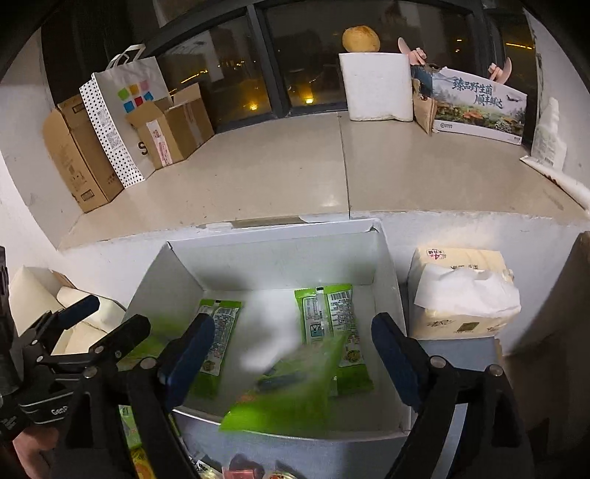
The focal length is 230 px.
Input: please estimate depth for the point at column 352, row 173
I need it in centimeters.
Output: Roughly 29 cm.
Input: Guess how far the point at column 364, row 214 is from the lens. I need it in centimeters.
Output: Somewhere near 23 cm.
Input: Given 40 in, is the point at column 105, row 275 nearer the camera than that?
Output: Yes.
